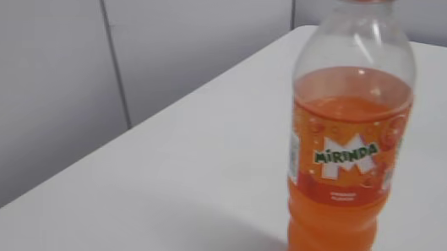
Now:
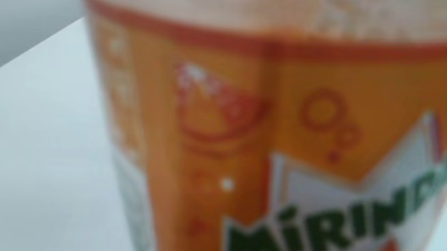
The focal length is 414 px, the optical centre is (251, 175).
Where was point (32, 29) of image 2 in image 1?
[250, 38]
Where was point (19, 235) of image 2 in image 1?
[234, 169]
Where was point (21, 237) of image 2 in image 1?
[234, 170]
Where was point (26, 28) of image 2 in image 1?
[246, 38]
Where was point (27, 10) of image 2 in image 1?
[249, 25]
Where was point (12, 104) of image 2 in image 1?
[234, 94]
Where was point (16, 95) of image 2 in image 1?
[237, 89]
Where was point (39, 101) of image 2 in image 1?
[250, 95]
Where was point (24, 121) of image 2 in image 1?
[240, 106]
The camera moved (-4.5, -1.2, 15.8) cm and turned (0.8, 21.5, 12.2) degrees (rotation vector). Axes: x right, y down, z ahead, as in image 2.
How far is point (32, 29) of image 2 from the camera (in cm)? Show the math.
Same point in image 1: (250, 38)
Lens distortion: small
With the camera's turn undone = (250, 38) rotated by (-0.8, -21.5, -12.2) degrees = (56, 54)
Parallax in y = 54 - 29 = 25 px
Pixels from centre = 54 - 175 = -121 px
Depth = (focal length * move down - pixels from centre * move ahead) / parallax = (414 * (-1.2) - (-121) * 15.8) / 25 = (-496.8 - (-1911.8)) / 25 = 1415 / 25 = 56.6 cm
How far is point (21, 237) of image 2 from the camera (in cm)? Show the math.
Same point in image 1: (234, 170)
Lens distortion: small
With the camera's turn undone = (234, 170) rotated by (-0.8, -21.5, -12.2) degrees = (69, 197)
Parallax in x = 69 - 21 = 48 px
Pixels from centre = 69 - 251 = -182 px
Depth = (focal length * move right - pixels from centre * move ahead) / parallax = (414 * (-4.5) - (-182) * 15.8) / 48 = (-1863 - (-2875.6)) / 48 = 1012.6 / 48 = 21.1 cm
